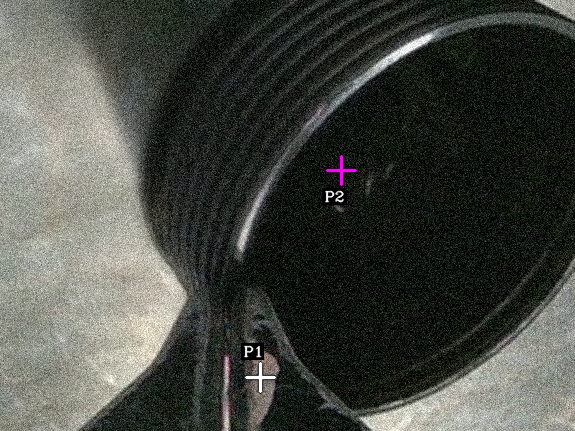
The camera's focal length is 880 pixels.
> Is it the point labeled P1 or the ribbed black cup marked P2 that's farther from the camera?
I'd go with the ribbed black cup marked P2.
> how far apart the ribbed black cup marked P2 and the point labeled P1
Estimated: 116 mm.
